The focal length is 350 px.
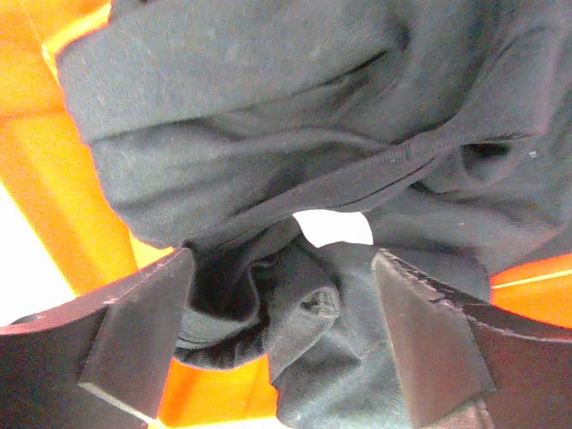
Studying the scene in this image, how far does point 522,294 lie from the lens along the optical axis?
0.707ft

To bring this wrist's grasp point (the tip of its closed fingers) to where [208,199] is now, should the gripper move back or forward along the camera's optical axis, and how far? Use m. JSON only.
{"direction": "forward", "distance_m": 0.024}

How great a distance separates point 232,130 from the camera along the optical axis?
0.154 metres

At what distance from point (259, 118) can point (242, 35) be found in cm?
3.3

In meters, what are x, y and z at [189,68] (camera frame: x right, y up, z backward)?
(-0.041, 0.062, -0.144)

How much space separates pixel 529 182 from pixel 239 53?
0.480 feet

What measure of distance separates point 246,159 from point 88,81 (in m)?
0.081

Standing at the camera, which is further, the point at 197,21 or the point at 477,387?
the point at 197,21

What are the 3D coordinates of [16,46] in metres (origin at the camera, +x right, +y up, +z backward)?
(-0.163, 0.103, -0.207)

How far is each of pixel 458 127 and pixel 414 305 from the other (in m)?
0.064

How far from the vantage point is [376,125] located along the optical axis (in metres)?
0.141

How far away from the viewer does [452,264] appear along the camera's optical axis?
0.165 metres

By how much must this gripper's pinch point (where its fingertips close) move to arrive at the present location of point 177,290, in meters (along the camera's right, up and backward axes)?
(-0.040, -0.009, 0.017)

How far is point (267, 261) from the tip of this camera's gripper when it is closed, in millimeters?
30

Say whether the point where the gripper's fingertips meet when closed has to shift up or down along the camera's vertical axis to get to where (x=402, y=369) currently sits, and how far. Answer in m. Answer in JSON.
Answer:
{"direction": "down", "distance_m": 0.033}

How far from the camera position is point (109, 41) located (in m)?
0.150

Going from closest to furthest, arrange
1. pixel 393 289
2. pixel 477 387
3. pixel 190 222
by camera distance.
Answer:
pixel 477 387 → pixel 393 289 → pixel 190 222

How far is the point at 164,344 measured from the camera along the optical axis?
4.74 inches

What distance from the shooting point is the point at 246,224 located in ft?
0.472

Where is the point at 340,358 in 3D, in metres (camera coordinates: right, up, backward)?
(0.028, -0.076, -0.186)

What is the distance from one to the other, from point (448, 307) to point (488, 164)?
0.079m

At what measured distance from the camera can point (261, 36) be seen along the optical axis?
0.134 meters

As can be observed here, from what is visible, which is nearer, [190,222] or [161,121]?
[161,121]

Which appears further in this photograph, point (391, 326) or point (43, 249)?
point (43, 249)

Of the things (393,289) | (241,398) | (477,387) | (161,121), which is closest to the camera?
(477,387)

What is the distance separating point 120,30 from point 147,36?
13mm

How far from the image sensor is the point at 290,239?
171mm
